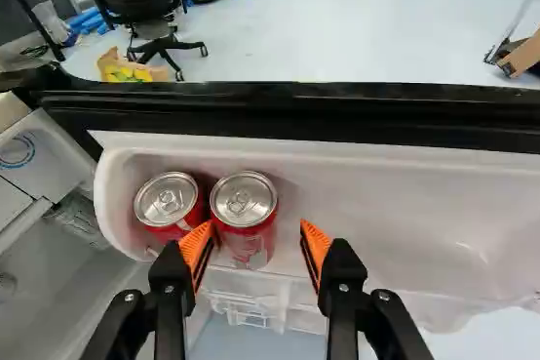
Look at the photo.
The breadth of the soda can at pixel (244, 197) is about 1.9 inches.
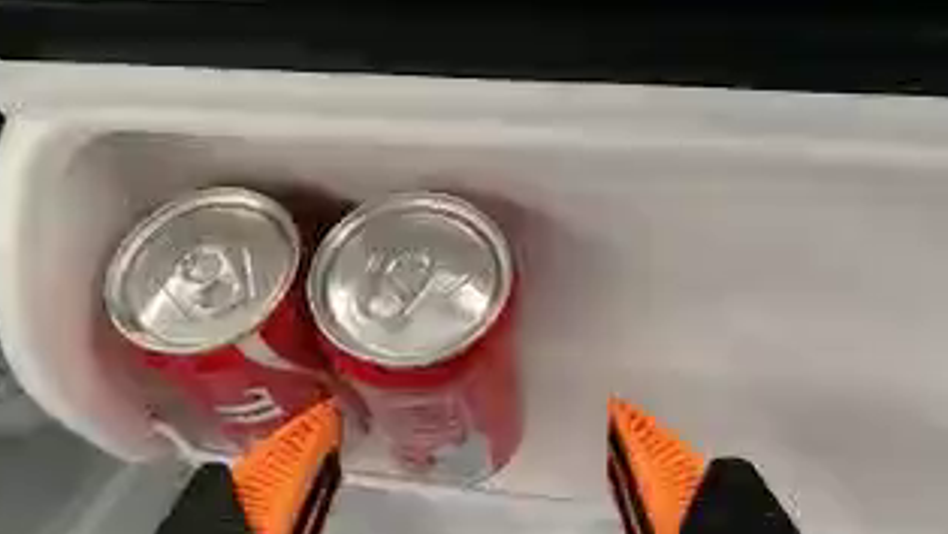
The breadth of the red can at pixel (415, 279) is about 1.9 inches.
